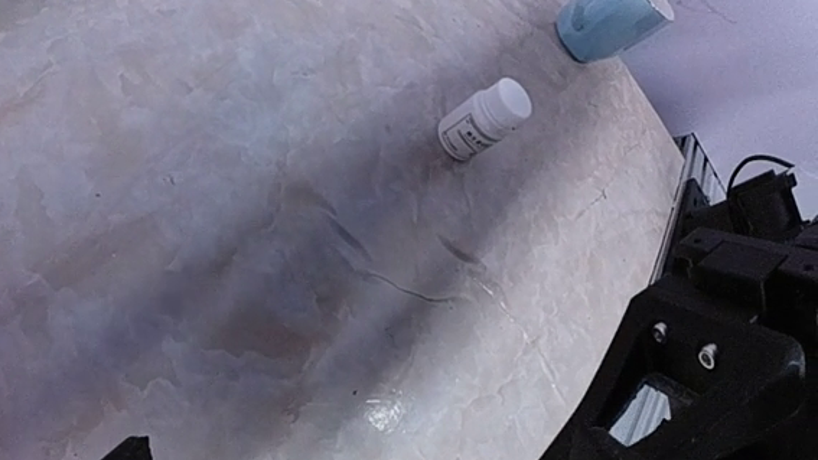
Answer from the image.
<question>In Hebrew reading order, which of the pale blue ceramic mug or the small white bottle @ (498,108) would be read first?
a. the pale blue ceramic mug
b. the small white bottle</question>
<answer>a. the pale blue ceramic mug</answer>
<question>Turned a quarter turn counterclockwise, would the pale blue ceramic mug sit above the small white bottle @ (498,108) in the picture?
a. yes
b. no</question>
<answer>a. yes</answer>
